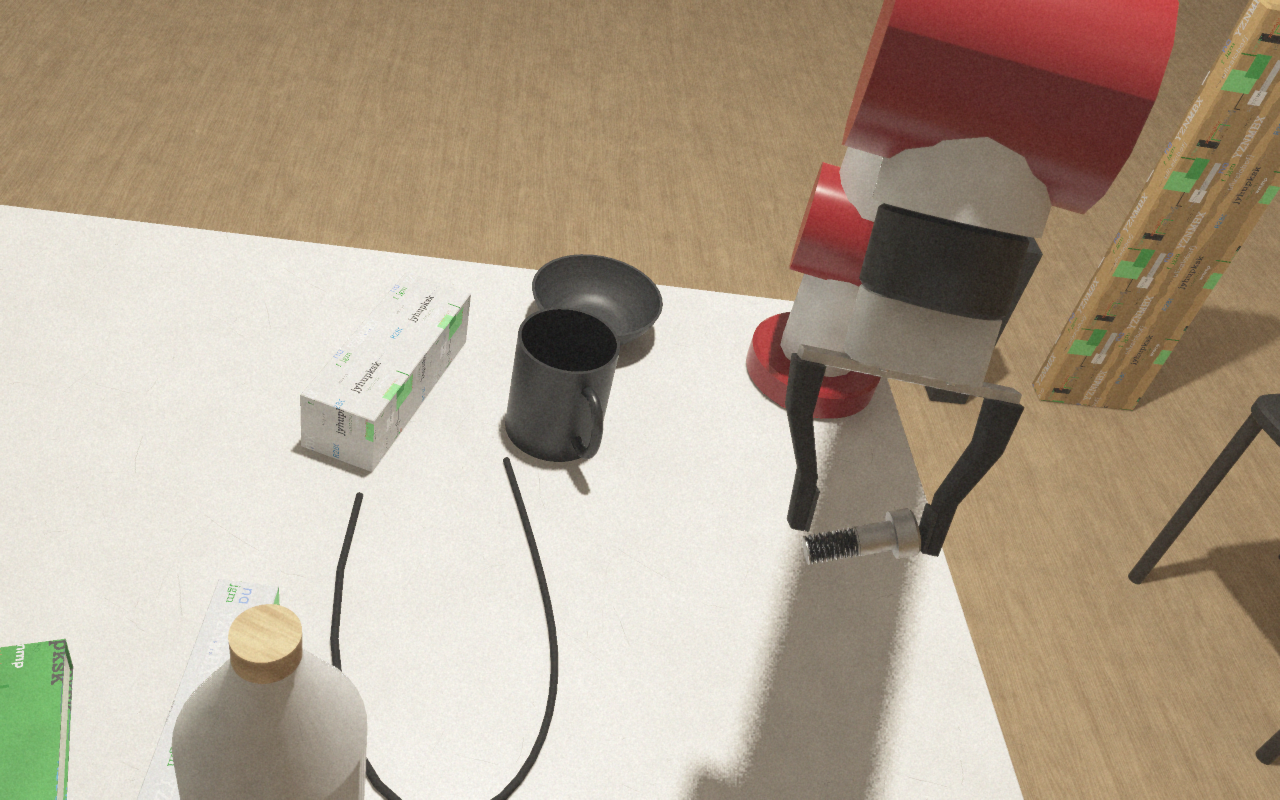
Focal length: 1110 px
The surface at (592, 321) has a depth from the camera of 100.8 cm.
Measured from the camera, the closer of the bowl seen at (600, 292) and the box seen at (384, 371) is the box.
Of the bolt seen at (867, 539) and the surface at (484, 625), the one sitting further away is the surface at (484, 625).
